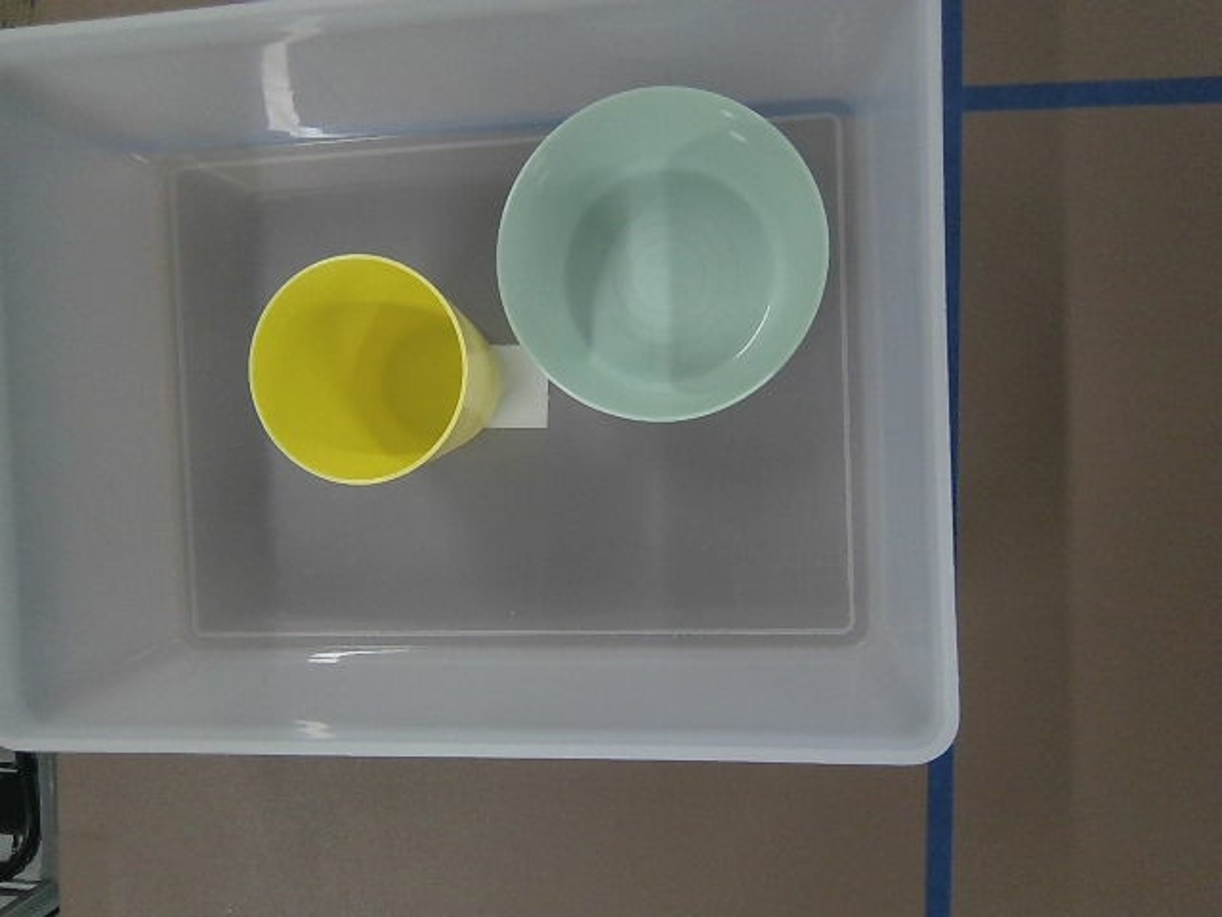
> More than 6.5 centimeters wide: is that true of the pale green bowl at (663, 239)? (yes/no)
yes
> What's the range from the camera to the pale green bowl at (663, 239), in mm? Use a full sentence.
From the lens, the pale green bowl at (663, 239) is about 361 millimeters away.
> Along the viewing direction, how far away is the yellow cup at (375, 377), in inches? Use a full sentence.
Looking through the camera, the yellow cup at (375, 377) is about 14.4 inches away.
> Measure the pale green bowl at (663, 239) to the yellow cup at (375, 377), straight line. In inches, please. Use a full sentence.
Going straight from the pale green bowl at (663, 239) to the yellow cup at (375, 377) covers 5.2 inches.
